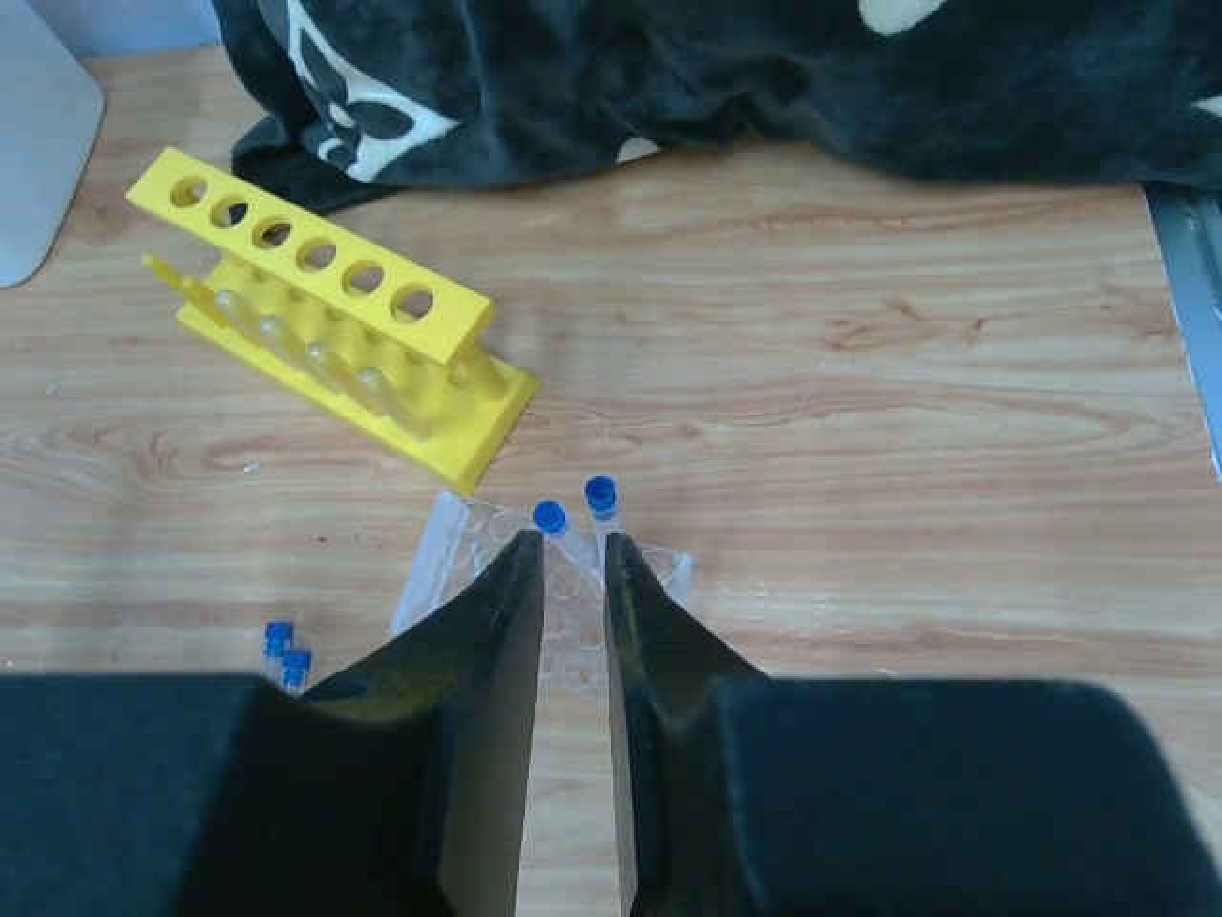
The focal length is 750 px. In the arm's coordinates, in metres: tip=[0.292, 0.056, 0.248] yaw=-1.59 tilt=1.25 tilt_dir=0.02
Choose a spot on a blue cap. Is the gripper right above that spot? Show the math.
Blue cap: pixel (548, 516)
Going straight down, the gripper lands at: (653, 669)
Gap right in the picture ≈ -0.036 m
Gap up in the picture ≈ 0.054 m
Picture right, in the arm's axes = (cos(yaw), sin(yaw)) = (cos(-1.59), sin(-1.59)) = (-0.019, -1.000)
Picture up, in the arm's axes = (-sin(yaw), cos(yaw)) = (1.000, -0.019)
Move = gap right × picture right + gap up × picture up = -0.036 × (-0.019, -1.000) + 0.054 × (1.000, -0.019) = (0.055, 0.035) m
Goal = tip + move = (0.292, 0.056) + (0.055, 0.035) = (0.347, 0.091) m
Length of the move = √(0.055² + 0.035²) = 0.065 m
Lined up (within 0.02 m)? 0.065 ≥ 0.02, so no
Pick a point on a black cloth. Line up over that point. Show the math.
Black cloth: pixel (384, 94)
Going straight down, the gripper lands at: (653, 669)
Gap right in the picture ≈ -0.138 m
Gap up in the picture ≈ 0.307 m
Picture right, in the arm's axes = (cos(yaw), sin(yaw)) = (cos(-1.59), sin(-1.59)) = (-0.019, -1.000)
Picture up, in the arm's axes = (-sin(yaw), cos(yaw)) = (1.000, -0.019)
Move = gap right × picture right + gap up × picture up = -0.138 × (-0.019, -1.000) + 0.307 × (1.000, -0.019) = (0.310, 0.132) m
Goal = tip + move = (0.292, 0.056) + (0.310, 0.132) = (0.602, 0.188) m
Length of the move = √(0.310² + 0.132²) = 0.337 m
Lined up already (within 0.02 m)? 0.337 ≥ 0.02, so no
